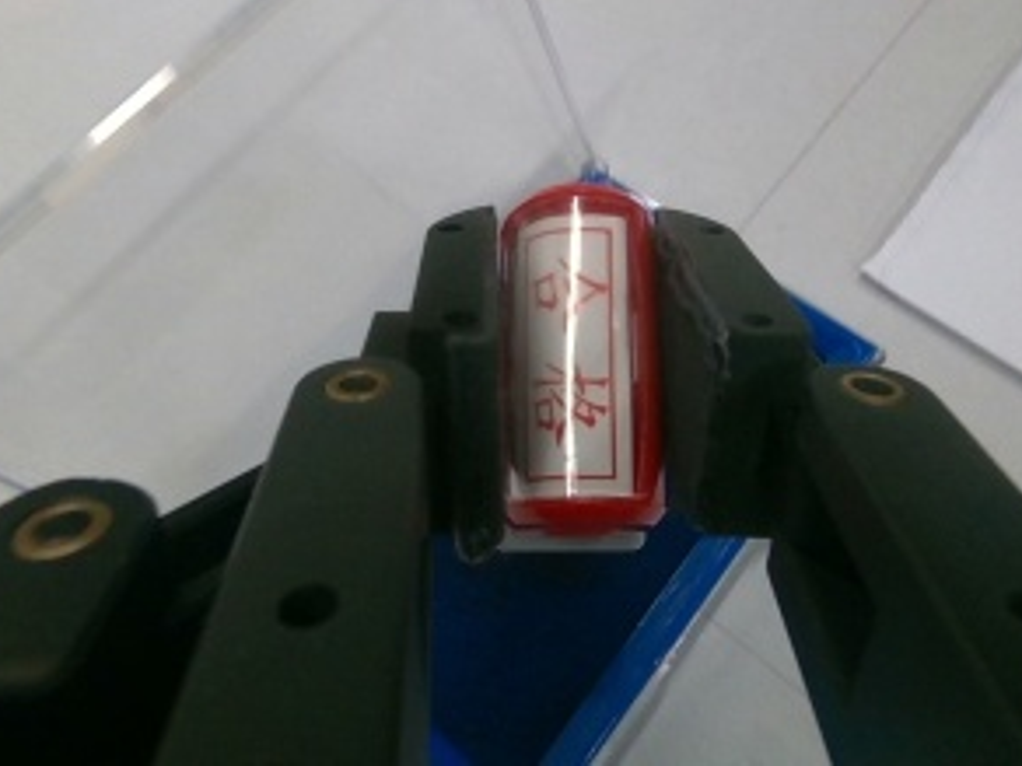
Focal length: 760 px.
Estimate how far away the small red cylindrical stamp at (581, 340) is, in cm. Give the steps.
Physical span ≈ 4.8 cm
Edge pixels: (577, 186), (586, 532)
Apparent span = √((586 − 577)² + (532 − 186)²) = 346 px
Distance from the camera = focal length × physical span / apparent span = 760 × 4.8 / 346 = 10.5 cm
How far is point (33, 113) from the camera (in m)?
0.236
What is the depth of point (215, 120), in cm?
22.9
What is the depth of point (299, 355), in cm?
19.9
